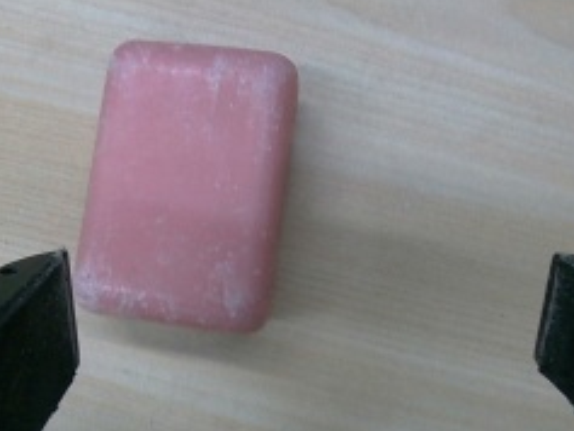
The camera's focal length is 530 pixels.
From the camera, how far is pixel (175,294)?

0.134m

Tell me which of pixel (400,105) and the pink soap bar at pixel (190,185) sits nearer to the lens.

The pink soap bar at pixel (190,185)

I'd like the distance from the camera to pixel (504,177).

0.165m

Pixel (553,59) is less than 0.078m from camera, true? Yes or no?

No

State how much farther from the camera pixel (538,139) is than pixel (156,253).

0.031m

